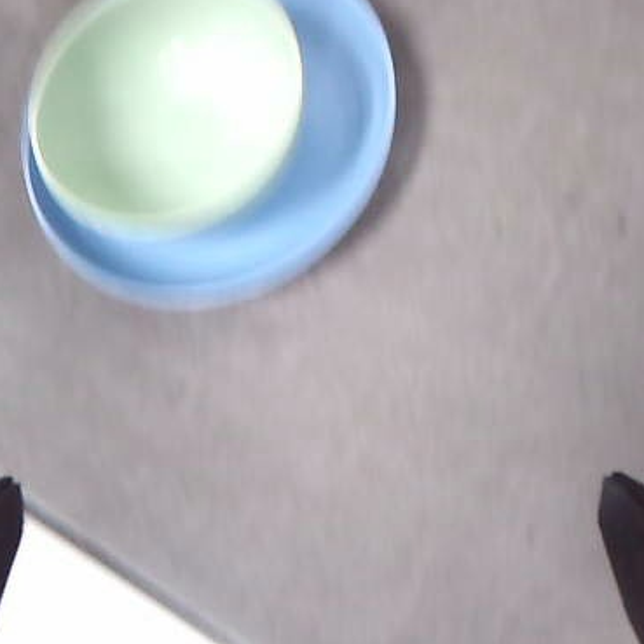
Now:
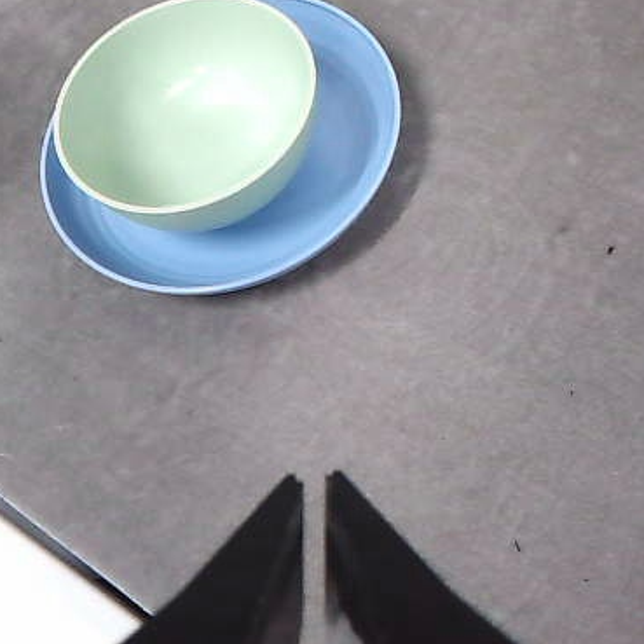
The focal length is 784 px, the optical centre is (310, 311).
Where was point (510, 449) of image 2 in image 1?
[522, 440]
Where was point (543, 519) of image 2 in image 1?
[556, 510]
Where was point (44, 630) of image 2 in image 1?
[85, 632]
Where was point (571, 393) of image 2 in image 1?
[582, 380]
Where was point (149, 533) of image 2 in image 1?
[174, 536]
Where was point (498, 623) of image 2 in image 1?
[515, 613]
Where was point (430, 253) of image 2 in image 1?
[434, 235]
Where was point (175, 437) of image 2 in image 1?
[191, 439]
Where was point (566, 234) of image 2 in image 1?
[576, 208]
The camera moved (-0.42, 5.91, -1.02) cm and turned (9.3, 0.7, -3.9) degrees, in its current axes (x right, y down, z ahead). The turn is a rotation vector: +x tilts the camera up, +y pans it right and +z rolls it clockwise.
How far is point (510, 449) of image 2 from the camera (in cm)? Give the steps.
Match in image 1: (522, 440)
Lens distortion: small
With the camera's turn undone = (522, 440) rotated by (-9.3, -0.7, 3.9) degrees = (507, 589)
Disparity in y = 589 - 449 = 140 px
Pixels from centre = 589 - 311 = 278 px
Depth = (focal length * move down - pixels from centre * move ahead) / disparity = (784 * 5.91 - 278 * (-1.02)) / 140 = (4633.44 - (-283.56)) / 140 = 4917 / 140 = 35.1 cm
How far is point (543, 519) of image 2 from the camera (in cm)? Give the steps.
Match in image 1: (556, 510)
Lens distortion: small
With the camera's turn undone = (556, 510) rotated by (-9.3, -0.7, 3.9) degrees = (540, 669)
Disparity in y = 669 - 519 = 150 px
Pixels from centre = 669 - 311 = 358 px
Depth = (focal length * move down - pixels from centre * move ahead) / disparity = (784 * 5.91 - 358 * (-1.02)) / 150 = (4633.44 - (-365.16)) / 150 = 4998.6 / 150 = 33.3 cm
